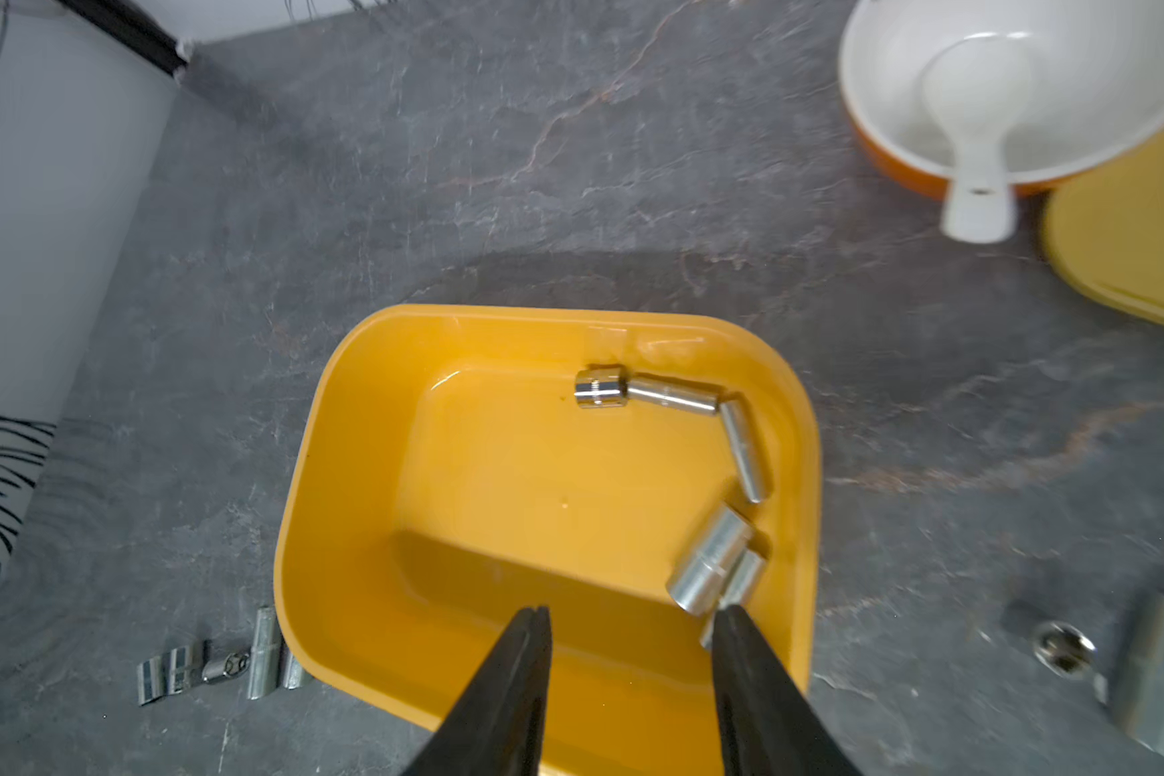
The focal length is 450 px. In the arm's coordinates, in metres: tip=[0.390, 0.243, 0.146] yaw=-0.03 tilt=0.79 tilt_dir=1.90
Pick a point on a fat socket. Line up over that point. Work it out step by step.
Fat socket: at (709, 561)
Where the gripper would land: (716, 565)
Error right in the image ≈ -0.003 m
Error up in the image ≈ 0.001 m
Image right, in the arm's axes = (cos(yaw), sin(yaw)) = (cos(-0.03), sin(-0.03)) = (1.000, -0.030)
Image up, in the arm's axes = (-sin(yaw), cos(yaw)) = (0.030, 1.000)
Move = error right · image right + error up · image up = -0.003 · (1.000, -0.030) + 0.001 · (0.030, 1.000) = (-0.003, 0.001) m
New position = tip + move = (0.390, 0.243) + (-0.003, 0.001) = (0.387, 0.244) m
Length of the move = √((-0.003)² + 0.001²) = 0.003 m
Lined up before the move (within 0.02 m)? 0.003 < 0.02, so yes
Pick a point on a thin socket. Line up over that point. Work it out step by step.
Thin socket: at (750, 575)
Where the gripper would land: (716, 565)
Error right in the image ≈ 0.014 m
Error up in the image ≈ -0.005 m
Image right, in the arm's axes = (cos(yaw), sin(yaw)) = (cos(-0.03), sin(-0.03)) = (1.000, -0.030)
Image up, in the arm's axes = (-sin(yaw), cos(yaw)) = (0.030, 1.000)
Move = error right · image right + error up · image up = 0.014 · (1.000, -0.030) + (-0.005) · (0.030, 1.000) = (0.014, -0.005) m
New position = tip + move = (0.390, 0.243) + (0.014, -0.005) = (0.404, 0.238) m
Length of the move = √(0.014² + (-0.005)²) = 0.015 m
Lined up before the move (within 0.02 m)? 0.015 < 0.02, so yes
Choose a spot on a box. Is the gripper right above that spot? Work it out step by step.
Box: at (333, 493)
Where the gripper would land: (716, 565)
Error right in the image ≈ -0.198 m
Error up in the image ≈ 0.027 m
Image right, in the arm's axes = (cos(yaw), sin(yaw)) = (cos(-0.03), sin(-0.03)) = (1.000, -0.030)
Image up, in the arm's axes = (-sin(yaw), cos(yaw)) = (0.030, 1.000)
Move = error right · image right + error up · image up = -0.198 · (1.000, -0.030) + 0.027 · (0.030, 1.000) = (-0.197, 0.033) m
New position = tip + move = (0.390, 0.243) + (-0.197, 0.033) = (0.193, 0.276) m
Length of the move = √((-0.197)² + 0.033²) = 0.200 m
Lined up (within 0.02 m)? 0.200 ≥ 0.02, so no
